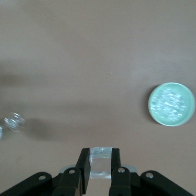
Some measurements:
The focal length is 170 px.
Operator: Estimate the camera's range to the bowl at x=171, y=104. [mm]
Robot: 520
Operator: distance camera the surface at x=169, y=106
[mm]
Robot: 521
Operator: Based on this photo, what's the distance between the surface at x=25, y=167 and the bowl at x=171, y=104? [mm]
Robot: 570
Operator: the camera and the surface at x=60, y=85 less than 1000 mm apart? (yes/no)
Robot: Yes
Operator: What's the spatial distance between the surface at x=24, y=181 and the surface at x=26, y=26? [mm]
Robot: 600
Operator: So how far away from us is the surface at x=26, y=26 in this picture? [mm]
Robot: 590
